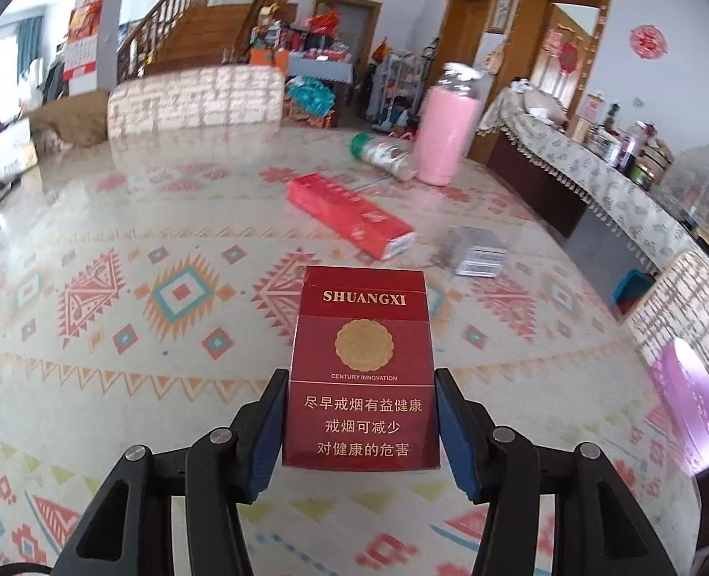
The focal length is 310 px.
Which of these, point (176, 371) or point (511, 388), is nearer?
point (176, 371)

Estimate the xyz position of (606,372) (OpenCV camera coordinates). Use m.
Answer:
(0.249, 0.082, 0.218)

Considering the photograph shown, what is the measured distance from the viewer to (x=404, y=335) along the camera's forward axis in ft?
0.394

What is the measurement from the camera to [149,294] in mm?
197

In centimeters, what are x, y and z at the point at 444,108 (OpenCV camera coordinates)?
(11.8, -24.1, 34.6)

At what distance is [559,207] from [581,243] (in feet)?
1.057

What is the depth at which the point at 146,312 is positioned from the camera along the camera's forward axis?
185mm

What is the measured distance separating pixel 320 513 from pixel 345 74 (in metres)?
2.994

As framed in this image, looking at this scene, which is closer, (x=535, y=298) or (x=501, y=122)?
(x=535, y=298)

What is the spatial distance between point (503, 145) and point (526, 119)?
219 mm

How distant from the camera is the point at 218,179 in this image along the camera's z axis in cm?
33.9

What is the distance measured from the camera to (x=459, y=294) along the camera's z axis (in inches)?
10.15

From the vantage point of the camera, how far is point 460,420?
8.0cm

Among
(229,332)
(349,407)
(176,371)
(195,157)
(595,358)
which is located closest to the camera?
(349,407)

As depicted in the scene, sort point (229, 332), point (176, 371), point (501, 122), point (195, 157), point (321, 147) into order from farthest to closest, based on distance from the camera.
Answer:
point (501, 122) → point (321, 147) → point (195, 157) → point (229, 332) → point (176, 371)

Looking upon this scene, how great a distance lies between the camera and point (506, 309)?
256 millimetres

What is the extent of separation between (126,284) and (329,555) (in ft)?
0.777

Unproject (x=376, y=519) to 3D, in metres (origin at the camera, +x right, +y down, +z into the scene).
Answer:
(0.010, 0.116, 0.121)

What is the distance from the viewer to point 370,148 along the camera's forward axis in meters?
0.412

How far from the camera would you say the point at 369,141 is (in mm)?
416

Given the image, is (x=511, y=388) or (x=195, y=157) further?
(x=195, y=157)

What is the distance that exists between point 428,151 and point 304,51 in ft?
9.553

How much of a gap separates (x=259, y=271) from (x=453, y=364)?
163 mm
